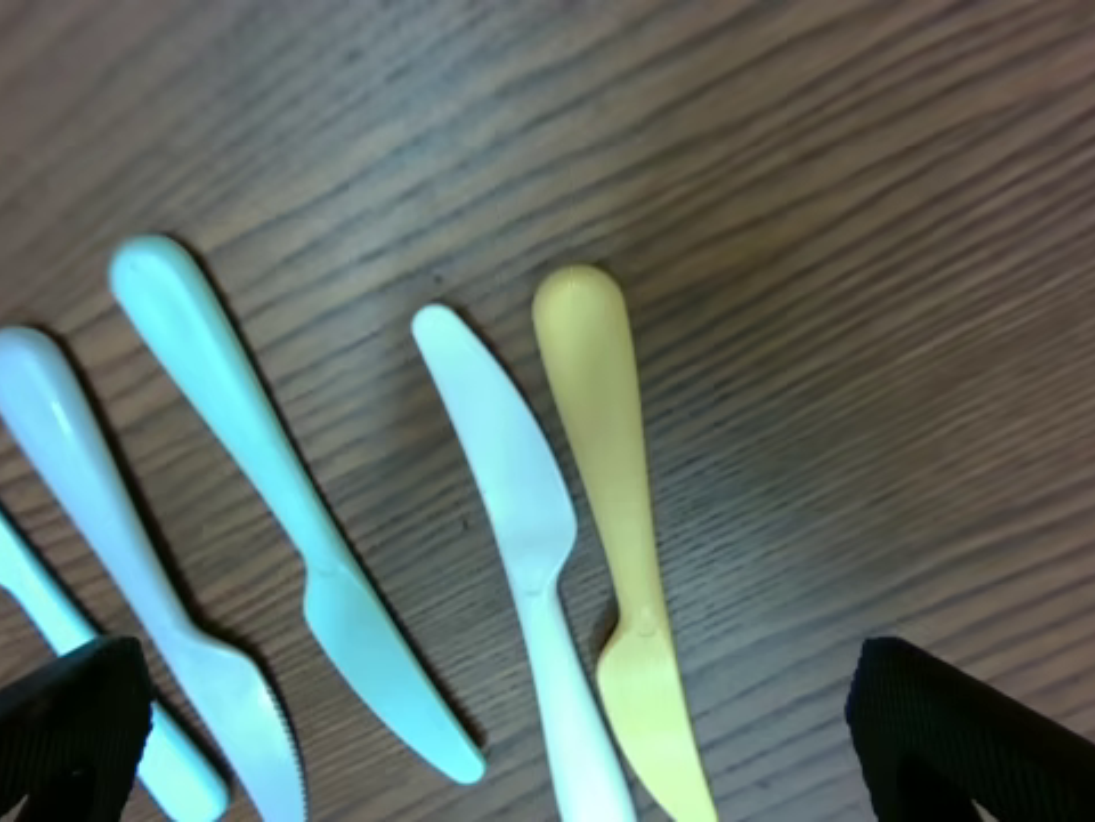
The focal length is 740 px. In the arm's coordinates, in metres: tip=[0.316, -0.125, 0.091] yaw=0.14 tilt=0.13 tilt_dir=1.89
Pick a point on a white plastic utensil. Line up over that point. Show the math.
White plastic utensil: pixel (26, 375)
Spot straight below the gripper: (499, 431)
Offset right in the picture ≈ -0.120 m
Offset up in the picture ≈ 0.014 m
Picture right, in the arm's axes = (cos(yaw), sin(yaw)) = (cos(0.14), sin(0.14)) = (0.990, 0.140)
Picture up, in the arm's axes = (-sin(yaw), cos(yaw)) = (-0.140, 0.990)
Move = offset right × picture right + offset up × picture up = -0.120 × (0.990, 0.140) + 0.014 × (-0.140, 0.990) = (-0.121, -0.003) m
New position = tip + move = (0.316, -0.125) + (-0.121, -0.003) = (0.195, -0.128) m
Distance to move = √((-0.121)² + (-0.003)²) = 0.121 m
Lined up before moving (within 0.02 m)? 0.121 ≥ 0.02, so no
